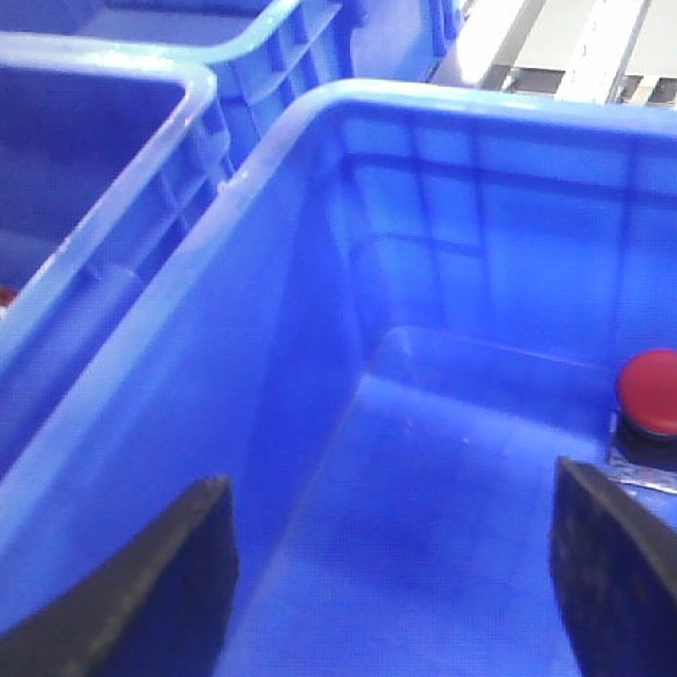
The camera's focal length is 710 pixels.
Do I correct left or right to get aligned with the blue bin located at (399, 318)? Answer in a sentence. Answer: Compared with the jaws, the blue bin located at (399, 318) is off to the right.
Along the approach direction, how far is the blue box located at (271, 48) past the fingertips? Answer in a sentence. Answer: The fingertips would come level with the blue box located at (271, 48) after a forward move of 0.277 meters.
Operator check: the red button located at (666, 391) left or right of TCP? Answer in a sentence. Answer: Aligning the TCP with the red button located at (666, 391) requires a shift to the right.
how far in front of the tool tip is the blue bin located at (399, 318), along the approach
Answer in a sentence. Answer: Measured along the approach axis, the fingertips are short of the blue bin located at (399, 318) by 0.275 meters.
remaining gripper advance to the red button located at (666, 391)? Answer in a sentence. Answer: To be level with the red button located at (666, 391), the gripper must still advance 0.151 meters.
The blue box located at (271, 48): left or right of the hand? Answer in a sentence. Answer: Relative to the end effector, the blue box located at (271, 48) falls on the left.
